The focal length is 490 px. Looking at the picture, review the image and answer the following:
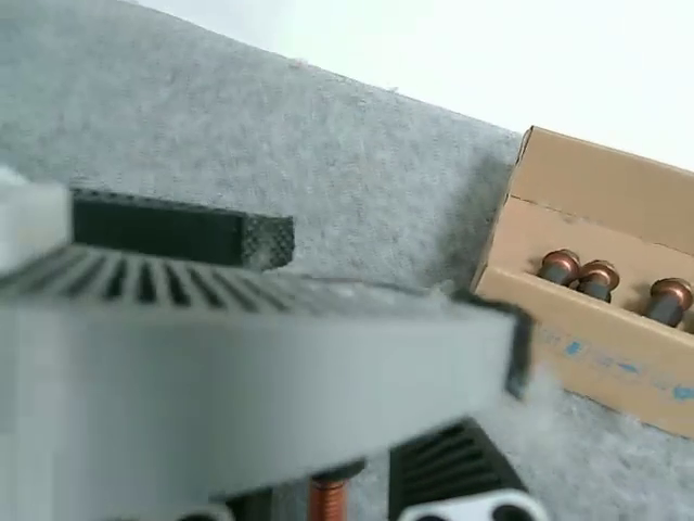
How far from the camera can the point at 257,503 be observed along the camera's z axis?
83 millimetres

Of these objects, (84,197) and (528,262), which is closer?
(84,197)

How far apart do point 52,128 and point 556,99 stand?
1.194 ft

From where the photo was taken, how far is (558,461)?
196mm

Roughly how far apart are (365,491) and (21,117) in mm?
322

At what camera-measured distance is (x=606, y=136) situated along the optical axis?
0.39 meters

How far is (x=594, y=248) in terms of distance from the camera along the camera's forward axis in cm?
30.2

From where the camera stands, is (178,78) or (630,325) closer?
(630,325)

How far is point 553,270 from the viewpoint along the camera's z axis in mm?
256

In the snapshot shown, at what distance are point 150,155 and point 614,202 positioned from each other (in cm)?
29.5

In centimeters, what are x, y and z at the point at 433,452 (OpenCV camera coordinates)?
(1.3, 3.4, 8.8)

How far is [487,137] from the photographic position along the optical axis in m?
0.39

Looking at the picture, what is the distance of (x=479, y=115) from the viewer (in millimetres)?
421

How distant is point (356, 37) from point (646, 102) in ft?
0.79

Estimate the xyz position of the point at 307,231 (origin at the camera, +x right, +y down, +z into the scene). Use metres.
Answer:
(-0.029, -0.017, 0.278)

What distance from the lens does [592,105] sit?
37.9 centimetres

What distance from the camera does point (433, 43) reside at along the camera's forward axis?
0.41 metres

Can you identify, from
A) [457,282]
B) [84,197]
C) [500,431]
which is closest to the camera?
[84,197]

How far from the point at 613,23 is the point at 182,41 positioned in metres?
0.35

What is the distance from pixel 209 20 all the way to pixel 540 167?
36.5cm

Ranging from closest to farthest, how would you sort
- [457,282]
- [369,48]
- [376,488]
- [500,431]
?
[376,488]
[500,431]
[457,282]
[369,48]

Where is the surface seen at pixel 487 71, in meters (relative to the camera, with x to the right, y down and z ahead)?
(0.104, -0.154, 0.399)

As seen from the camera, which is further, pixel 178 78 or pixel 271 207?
pixel 178 78
